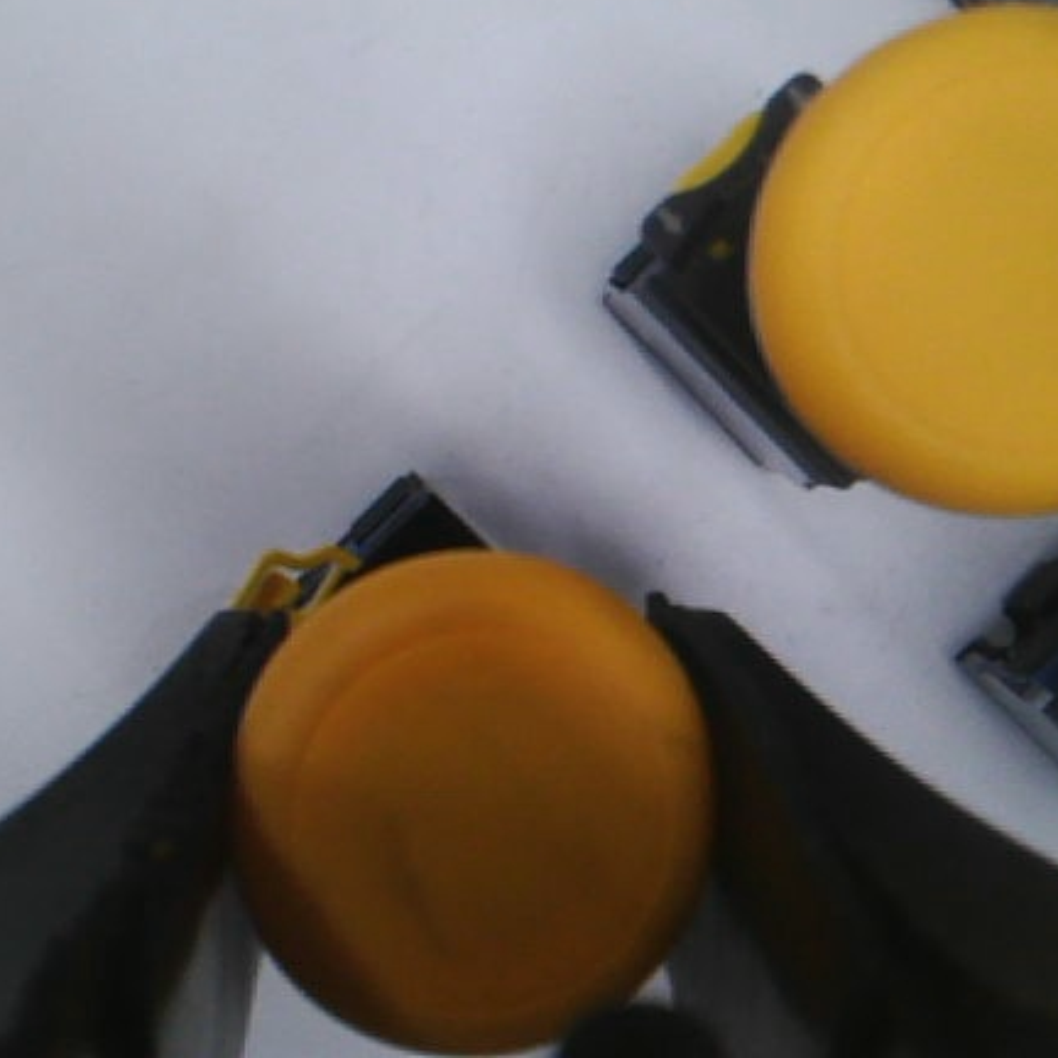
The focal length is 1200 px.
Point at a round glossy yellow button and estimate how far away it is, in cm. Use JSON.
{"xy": [471, 794], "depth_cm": 9.2}
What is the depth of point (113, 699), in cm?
16.4
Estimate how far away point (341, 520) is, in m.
0.164
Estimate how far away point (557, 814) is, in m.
0.092
